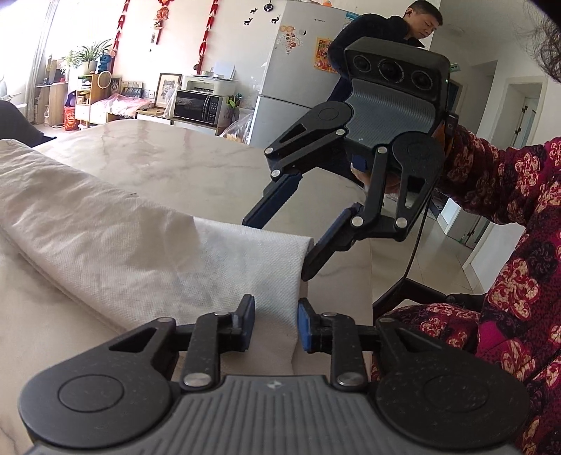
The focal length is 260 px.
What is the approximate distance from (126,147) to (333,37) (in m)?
1.559

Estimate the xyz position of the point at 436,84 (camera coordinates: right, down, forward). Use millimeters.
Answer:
(107, -103, 123)

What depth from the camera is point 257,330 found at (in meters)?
0.147

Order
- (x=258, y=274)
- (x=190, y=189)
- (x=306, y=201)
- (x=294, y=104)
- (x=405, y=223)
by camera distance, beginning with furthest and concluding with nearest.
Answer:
(x=294, y=104), (x=306, y=201), (x=190, y=189), (x=258, y=274), (x=405, y=223)

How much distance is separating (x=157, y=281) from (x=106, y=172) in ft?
0.700

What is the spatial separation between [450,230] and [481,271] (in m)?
0.709

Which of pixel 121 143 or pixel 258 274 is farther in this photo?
pixel 121 143

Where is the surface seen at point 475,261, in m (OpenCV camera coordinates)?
(1.760, 0.173, 1.774)

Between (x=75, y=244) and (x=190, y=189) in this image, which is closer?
(x=75, y=244)

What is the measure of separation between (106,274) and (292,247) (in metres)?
0.120

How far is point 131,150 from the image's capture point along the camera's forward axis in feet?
1.121

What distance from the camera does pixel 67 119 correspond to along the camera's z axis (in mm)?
2467

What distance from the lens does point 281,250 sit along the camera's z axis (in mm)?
160

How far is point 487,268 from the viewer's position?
1.588m

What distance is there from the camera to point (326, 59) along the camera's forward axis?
1.325m

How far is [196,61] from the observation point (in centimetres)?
201.1

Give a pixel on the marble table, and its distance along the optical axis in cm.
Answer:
(182, 165), 33.1 cm

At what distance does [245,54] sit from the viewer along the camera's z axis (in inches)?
74.32
